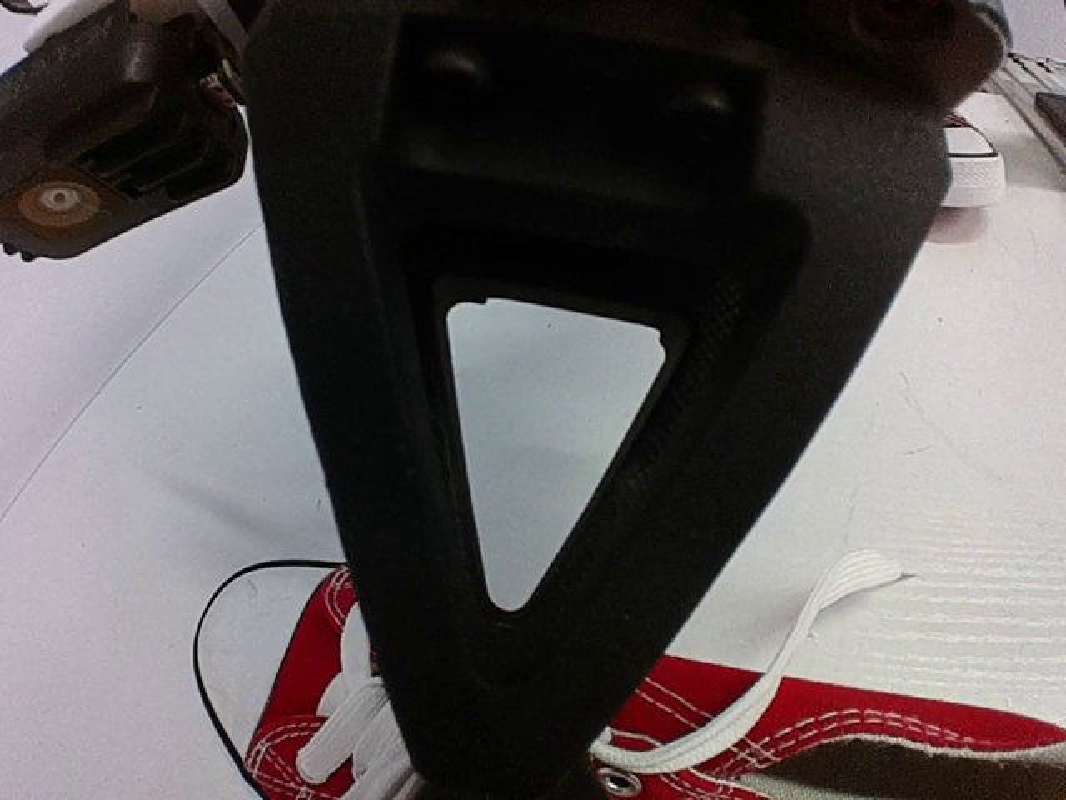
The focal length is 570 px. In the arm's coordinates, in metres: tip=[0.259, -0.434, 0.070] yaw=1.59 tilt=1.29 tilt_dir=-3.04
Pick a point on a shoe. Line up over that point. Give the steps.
Shoe: pixel (800, 734)
Spot straight below the gripper: (520, 676)
Gap right in the picture: about 0.048 m
Gap up in the picture: about -0.017 m
Picture right, in the arm's axes = (cos(yaw), sin(yaw)) = (cos(1.59), sin(1.59)) = (-0.019, 1.000)
Picture up, in the arm's axes = (-sin(yaw), cos(yaw)) = (-1.000, -0.019)
Move = gap right * picture right + gap up * picture up = 0.048 * (-0.019, 1.000) + (-0.017) * (-1.000, -0.019) = (0.016, 0.048) m
Goal = tip + move = (0.259, -0.434) + (0.016, 0.048) = (0.275, -0.386) m
Length of the move = sqrt(0.016^2 + 0.048^2) = 0.051 m
Already lined up (within 0.02 m)? 0.051 >= 0.02, so no
